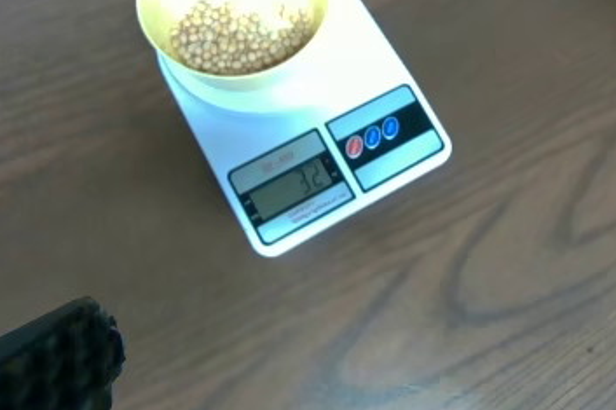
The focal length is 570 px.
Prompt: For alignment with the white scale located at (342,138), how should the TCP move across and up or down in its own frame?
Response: 3.1 cm to the left and 9.7 cm down.

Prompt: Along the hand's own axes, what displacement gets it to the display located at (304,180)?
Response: 5.5 cm to the left, 11.7 cm down and 25.4 cm forward.

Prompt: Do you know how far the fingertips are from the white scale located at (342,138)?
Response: 29.5 cm.

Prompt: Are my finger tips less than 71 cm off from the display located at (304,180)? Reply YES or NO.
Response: YES.

